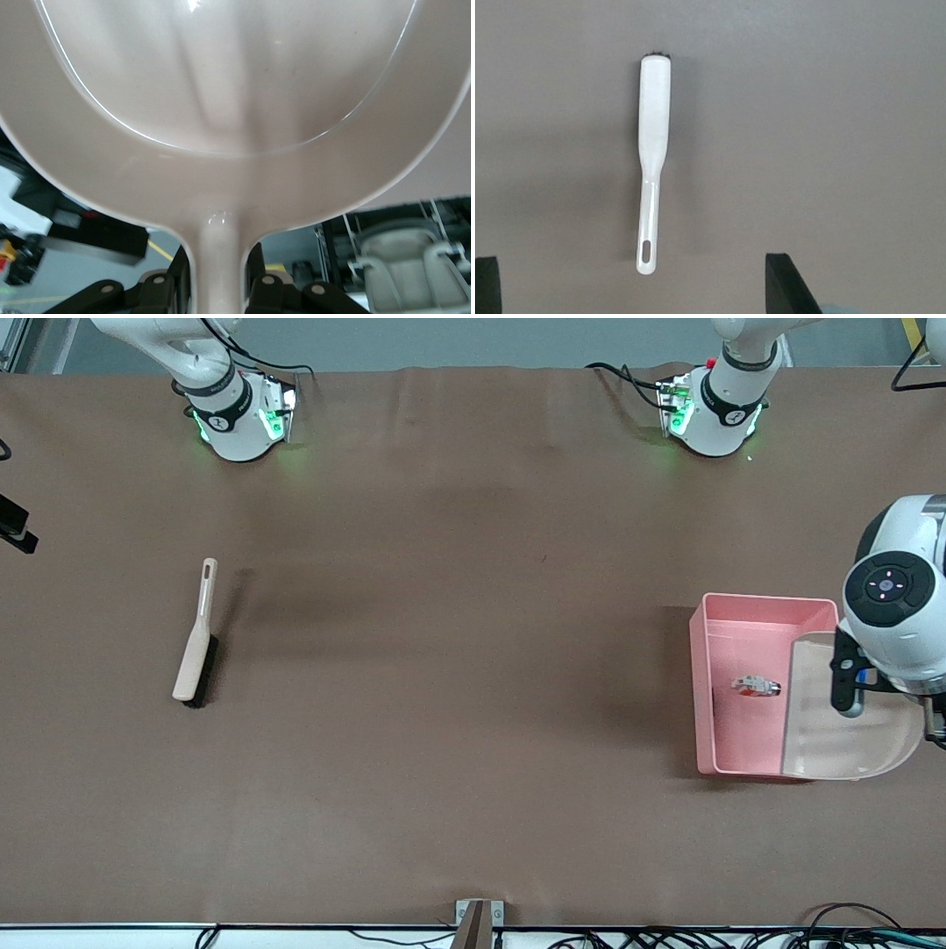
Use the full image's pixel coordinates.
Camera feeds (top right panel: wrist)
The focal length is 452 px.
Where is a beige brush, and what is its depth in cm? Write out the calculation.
Pixel: (653, 131)
Edge pixels: (650, 274), (656, 55)
Size in pixels = √((656 − 650)² + (274 − 55)²) = 219 px
True size ≈ 29.1 cm
Distance = focal length × true size ÷ size in pixels = 452 × 29.1 ÷ 219 = 60.1 cm
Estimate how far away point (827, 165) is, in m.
0.628
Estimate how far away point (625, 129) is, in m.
0.630
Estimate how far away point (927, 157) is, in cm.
62.4
